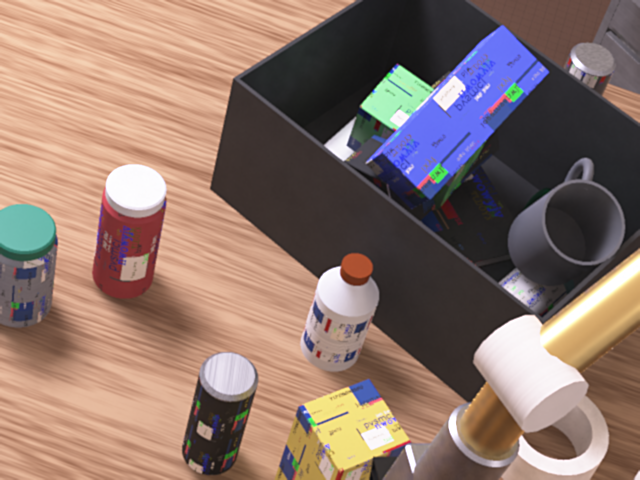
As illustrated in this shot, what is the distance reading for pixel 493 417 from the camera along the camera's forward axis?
3.486 feet

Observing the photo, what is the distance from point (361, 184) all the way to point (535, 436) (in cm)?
31.2

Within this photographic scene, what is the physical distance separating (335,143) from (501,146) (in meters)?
0.21

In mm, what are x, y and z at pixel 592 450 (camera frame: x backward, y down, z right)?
(-1518, 204, 264)

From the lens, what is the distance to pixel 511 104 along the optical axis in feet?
5.14

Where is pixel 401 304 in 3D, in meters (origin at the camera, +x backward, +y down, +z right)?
(-1.578, 0.065, 0.082)

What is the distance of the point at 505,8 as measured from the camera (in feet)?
9.76

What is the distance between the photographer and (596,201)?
155.9cm

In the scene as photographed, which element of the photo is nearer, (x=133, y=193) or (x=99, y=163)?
(x=133, y=193)

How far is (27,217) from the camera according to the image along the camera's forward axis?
1475 millimetres

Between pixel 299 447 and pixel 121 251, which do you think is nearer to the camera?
pixel 299 447

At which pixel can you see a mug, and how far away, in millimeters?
(570, 226), 1619 millimeters

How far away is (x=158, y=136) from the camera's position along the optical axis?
68.41 inches

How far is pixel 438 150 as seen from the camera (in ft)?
5.07

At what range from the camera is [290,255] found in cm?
166.4

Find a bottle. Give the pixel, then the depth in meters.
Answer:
(340,314), 1.508 meters

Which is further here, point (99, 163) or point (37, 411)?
point (99, 163)

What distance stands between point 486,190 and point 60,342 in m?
0.52

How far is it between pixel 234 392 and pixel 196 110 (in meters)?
0.49
